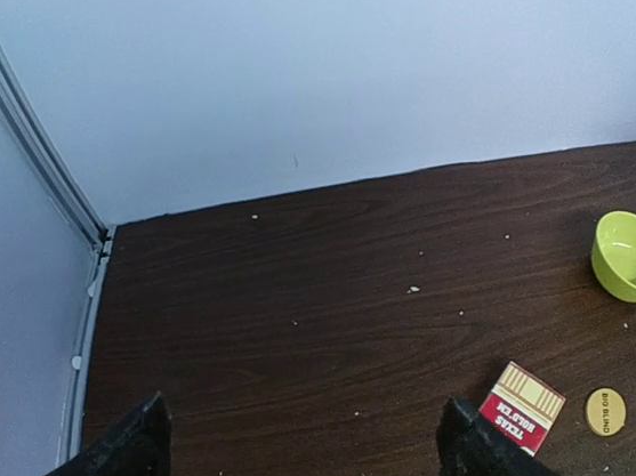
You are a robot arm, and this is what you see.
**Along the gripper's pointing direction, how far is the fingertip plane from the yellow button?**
Approximately 4.1 inches.

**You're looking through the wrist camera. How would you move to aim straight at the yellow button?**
Translate 11.4 inches right and 7.0 inches down.

